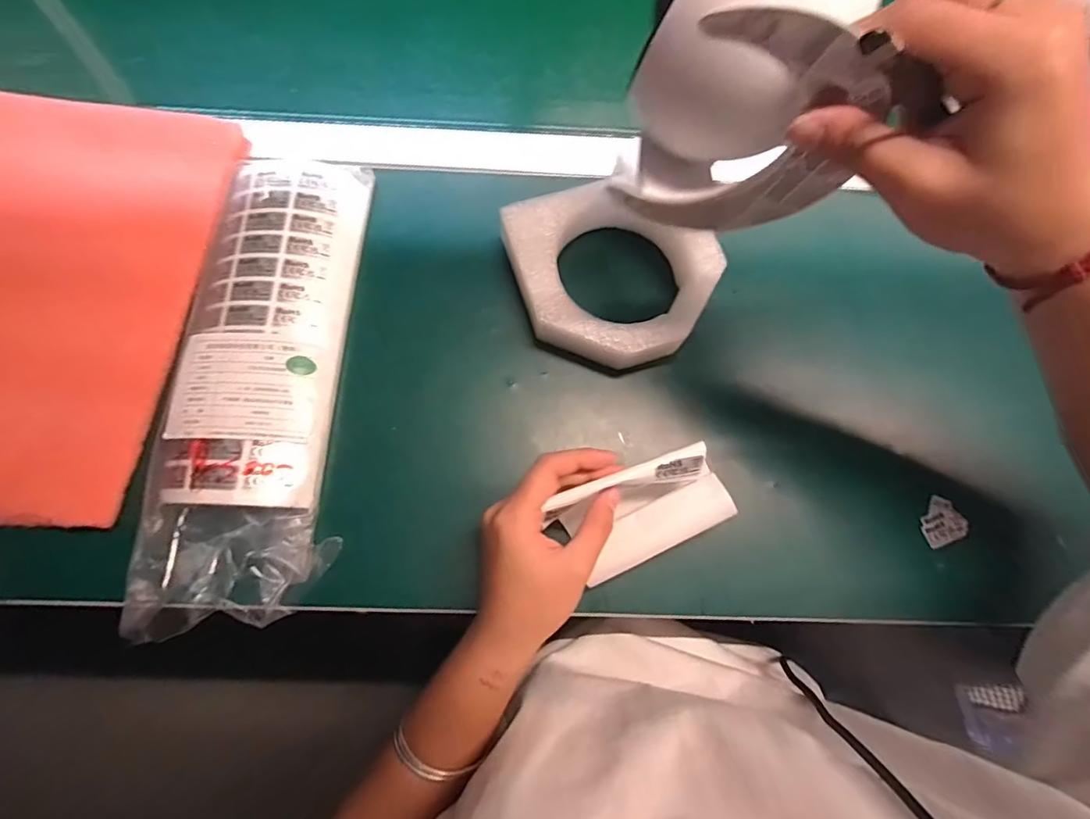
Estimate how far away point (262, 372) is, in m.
0.34
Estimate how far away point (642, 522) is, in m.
0.29
